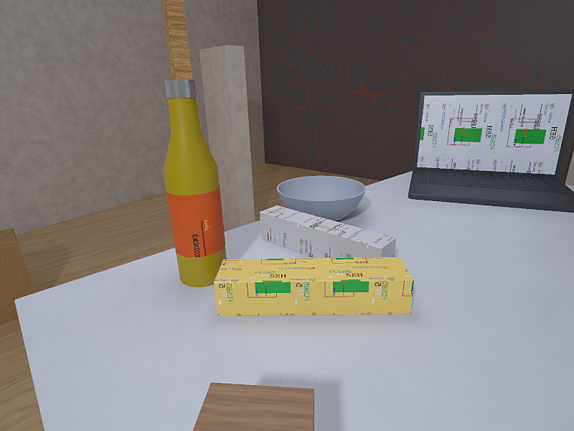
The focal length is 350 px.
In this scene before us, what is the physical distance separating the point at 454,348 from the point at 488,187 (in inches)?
20.18

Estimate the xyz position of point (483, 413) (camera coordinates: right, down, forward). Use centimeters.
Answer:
(14.2, 14.3, 25.5)

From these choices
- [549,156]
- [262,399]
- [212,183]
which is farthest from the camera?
[549,156]

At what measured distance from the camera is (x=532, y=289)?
40.0cm

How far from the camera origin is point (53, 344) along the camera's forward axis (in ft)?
1.100

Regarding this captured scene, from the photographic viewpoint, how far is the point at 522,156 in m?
0.783

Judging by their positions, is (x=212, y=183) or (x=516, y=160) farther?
(x=516, y=160)

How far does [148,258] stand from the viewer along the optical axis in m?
0.494

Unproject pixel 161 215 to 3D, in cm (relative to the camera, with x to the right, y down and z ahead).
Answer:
(-97.2, 0.3, 272.4)

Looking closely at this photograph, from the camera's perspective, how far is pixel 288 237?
50.3 cm

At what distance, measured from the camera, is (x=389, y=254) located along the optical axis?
1.405 ft

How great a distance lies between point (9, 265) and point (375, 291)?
1.704 m

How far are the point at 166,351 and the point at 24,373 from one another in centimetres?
132.5

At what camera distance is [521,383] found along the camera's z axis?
279 mm

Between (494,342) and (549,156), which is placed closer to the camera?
(494,342)

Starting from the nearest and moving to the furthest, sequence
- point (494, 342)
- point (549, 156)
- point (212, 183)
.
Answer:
point (494, 342) < point (212, 183) < point (549, 156)

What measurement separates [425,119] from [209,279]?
2.171ft

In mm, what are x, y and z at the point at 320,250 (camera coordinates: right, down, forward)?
(44, 46, 470)

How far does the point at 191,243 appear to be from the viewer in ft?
1.317

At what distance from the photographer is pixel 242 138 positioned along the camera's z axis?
6.825ft

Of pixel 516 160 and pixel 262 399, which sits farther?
pixel 516 160

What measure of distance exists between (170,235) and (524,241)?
2.176 metres

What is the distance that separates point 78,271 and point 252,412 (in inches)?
82.24
